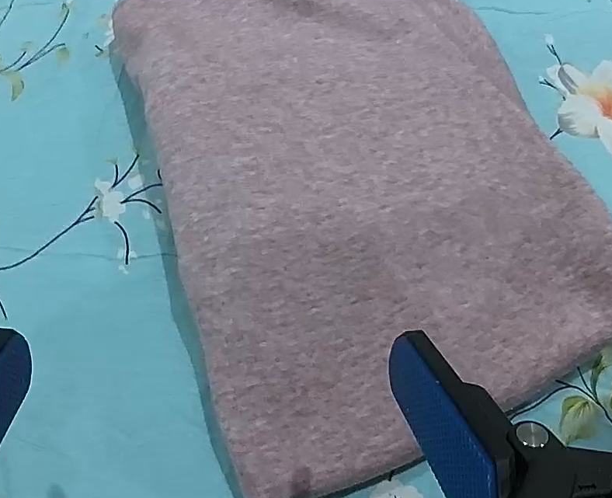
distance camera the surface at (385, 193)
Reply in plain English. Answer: About 23.6 cm.
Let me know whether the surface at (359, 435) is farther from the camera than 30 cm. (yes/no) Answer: no
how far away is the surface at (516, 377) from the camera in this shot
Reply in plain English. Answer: It's about 21.1 cm away.
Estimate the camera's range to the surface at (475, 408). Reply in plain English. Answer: Somewhere near 8.3 cm.
